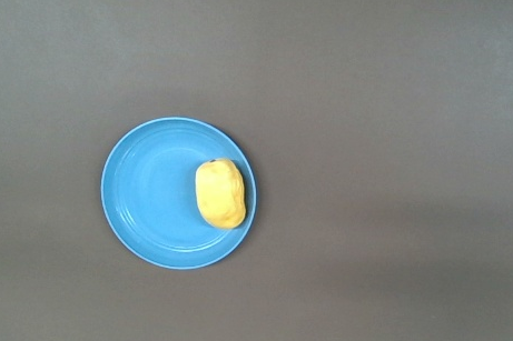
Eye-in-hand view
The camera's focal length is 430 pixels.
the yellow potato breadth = 6 centimeters.
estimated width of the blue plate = 20 centimeters.
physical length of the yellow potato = 9 centimeters.
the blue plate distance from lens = 57 centimeters.
